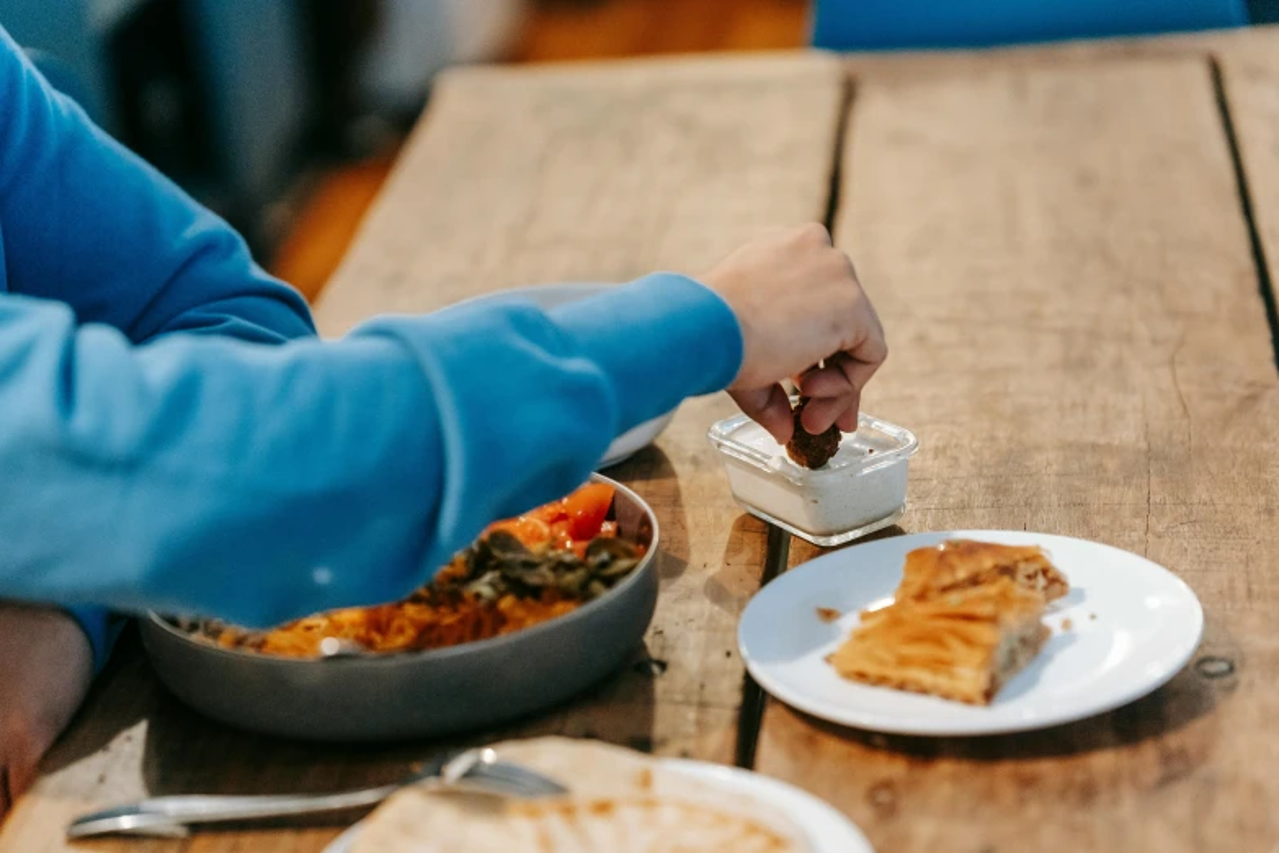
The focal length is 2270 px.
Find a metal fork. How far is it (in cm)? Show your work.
Position in the image: (268, 808)
Endpoints: (67, 827), (557, 783)
Apparent size = √((557 - 67)² + (827 - 783)²) = 492 px
True size ≈ 19.7 cm
Distance = focal length · true size / apparent size = 2270 · 19.7 / 492 = 90.9 cm
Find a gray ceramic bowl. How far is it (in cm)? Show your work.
Position in the image: (420, 675)
Endpoints: (190, 705), (646, 626)
Apparent size = √((646 - 190)² + (705 - 626)²) = 463 px
True size ≈ 19.2 cm
Distance = focal length · true size / apparent size = 2270 · 19.2 / 463 = 94.1 cm
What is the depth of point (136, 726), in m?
1.005
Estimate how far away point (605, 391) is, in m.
0.958
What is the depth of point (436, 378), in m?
0.918
